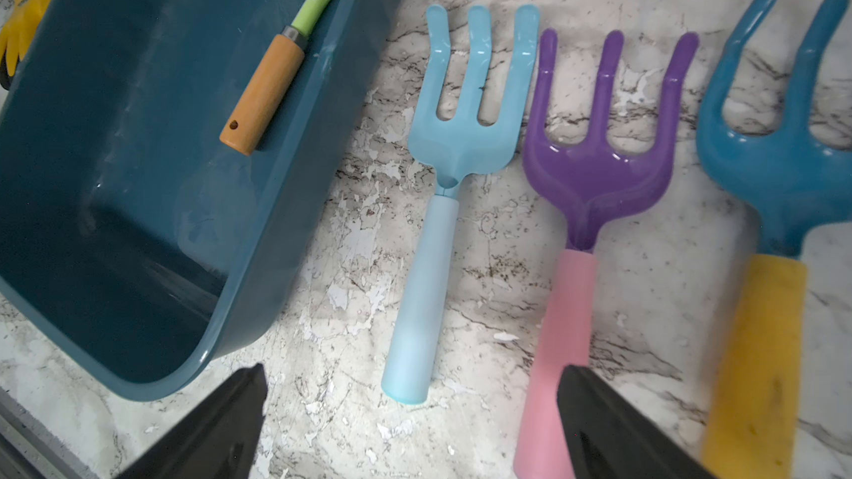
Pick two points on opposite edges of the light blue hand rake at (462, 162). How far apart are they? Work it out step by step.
Physical size ≈ 18.3 cm
Edges: (434, 361), (484, 8)
Apparent size = sqrt((484 - 434)^2 + (361 - 8)^2) = 357 px
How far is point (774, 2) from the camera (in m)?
0.17
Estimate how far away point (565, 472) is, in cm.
14.5
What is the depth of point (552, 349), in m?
0.16
